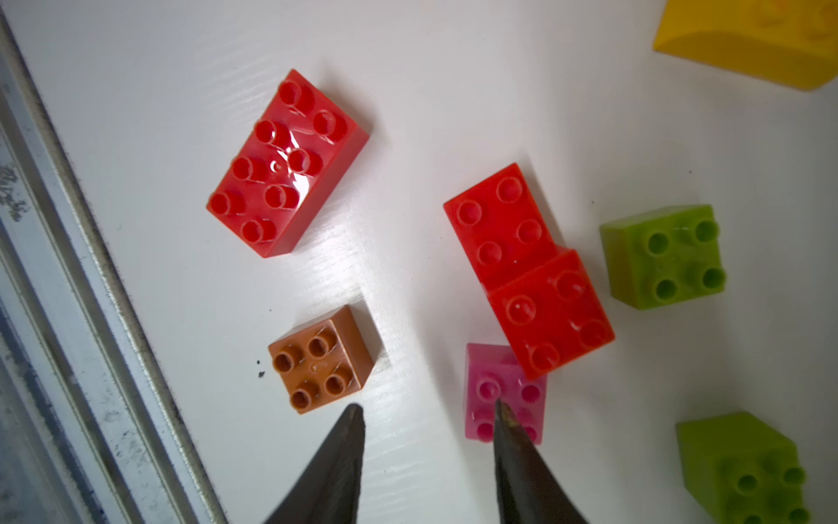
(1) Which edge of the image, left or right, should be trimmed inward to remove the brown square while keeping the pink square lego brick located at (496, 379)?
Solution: left
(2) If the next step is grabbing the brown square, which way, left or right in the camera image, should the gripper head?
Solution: left
